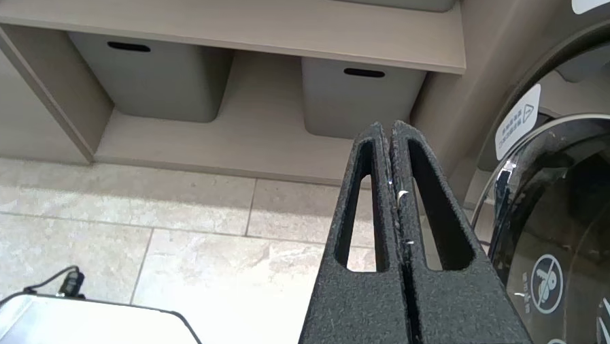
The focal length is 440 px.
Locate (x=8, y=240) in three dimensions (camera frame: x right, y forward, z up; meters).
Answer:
(-0.604, 0.976, -0.139)

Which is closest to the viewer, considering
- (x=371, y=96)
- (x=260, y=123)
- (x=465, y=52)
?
(x=465, y=52)

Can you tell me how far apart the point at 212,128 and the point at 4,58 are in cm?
42.6

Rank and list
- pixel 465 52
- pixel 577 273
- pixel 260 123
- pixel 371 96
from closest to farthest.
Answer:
1. pixel 577 273
2. pixel 465 52
3. pixel 371 96
4. pixel 260 123

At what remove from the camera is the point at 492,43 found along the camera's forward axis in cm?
54.8

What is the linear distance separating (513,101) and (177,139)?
783mm

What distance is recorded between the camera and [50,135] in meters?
0.940

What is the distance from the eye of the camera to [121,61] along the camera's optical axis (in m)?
0.884

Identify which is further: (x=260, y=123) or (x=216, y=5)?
(x=260, y=123)

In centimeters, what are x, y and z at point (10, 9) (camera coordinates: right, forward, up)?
(-43.3, 68.7, 24.1)

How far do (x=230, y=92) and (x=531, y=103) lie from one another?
0.819 m

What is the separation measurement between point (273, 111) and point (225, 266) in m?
0.384

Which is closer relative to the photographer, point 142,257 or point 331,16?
point 331,16

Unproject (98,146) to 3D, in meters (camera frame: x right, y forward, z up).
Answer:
(-0.458, 1.035, 0.058)

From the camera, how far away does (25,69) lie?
0.773 m

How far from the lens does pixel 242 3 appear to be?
707mm

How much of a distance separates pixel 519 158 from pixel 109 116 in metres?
0.925

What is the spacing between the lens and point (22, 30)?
2.447 ft

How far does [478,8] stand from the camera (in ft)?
1.999

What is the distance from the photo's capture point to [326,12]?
701mm

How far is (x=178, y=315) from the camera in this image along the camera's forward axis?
67.0cm

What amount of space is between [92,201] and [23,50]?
1.223ft

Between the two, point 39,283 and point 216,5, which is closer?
point 216,5
